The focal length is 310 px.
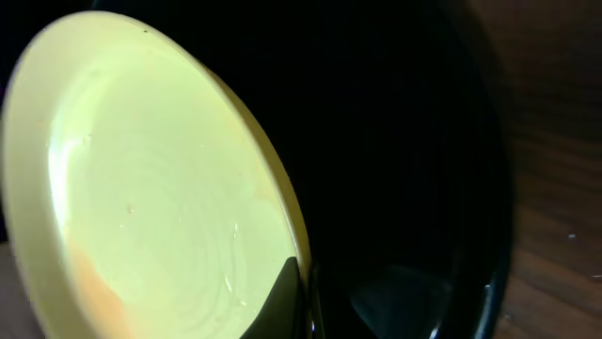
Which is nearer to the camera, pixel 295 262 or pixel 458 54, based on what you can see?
pixel 295 262

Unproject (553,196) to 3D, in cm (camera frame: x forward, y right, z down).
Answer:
(13.1, 11.1, 1.2)

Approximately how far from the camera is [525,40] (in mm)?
135

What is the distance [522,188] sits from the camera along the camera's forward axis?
13.6cm

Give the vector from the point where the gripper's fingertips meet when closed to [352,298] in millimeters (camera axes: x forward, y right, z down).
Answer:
(71, 30, 36)

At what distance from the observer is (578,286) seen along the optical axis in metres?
0.128

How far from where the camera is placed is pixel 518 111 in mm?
137

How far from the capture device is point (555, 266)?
131mm

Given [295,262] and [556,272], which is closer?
[295,262]

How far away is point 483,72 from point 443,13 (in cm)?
3.5

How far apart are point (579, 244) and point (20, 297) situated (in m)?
0.467

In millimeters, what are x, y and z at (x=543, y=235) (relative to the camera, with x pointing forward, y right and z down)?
(133, 108, 30)

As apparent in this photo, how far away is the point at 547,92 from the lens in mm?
132

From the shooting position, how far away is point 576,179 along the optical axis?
0.420 feet

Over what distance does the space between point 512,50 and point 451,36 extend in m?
0.027

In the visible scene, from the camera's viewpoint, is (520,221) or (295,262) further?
(520,221)

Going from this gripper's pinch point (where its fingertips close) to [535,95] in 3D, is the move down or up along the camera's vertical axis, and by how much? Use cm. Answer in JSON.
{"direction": "up", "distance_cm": 6.7}

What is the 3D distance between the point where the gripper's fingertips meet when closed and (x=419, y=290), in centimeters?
8.6

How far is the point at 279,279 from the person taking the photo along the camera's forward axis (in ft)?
0.253

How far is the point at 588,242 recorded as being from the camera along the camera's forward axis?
12.7 centimetres

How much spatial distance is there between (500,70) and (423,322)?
0.125m

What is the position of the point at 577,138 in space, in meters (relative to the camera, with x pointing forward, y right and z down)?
(0.128, 0.118, -0.012)
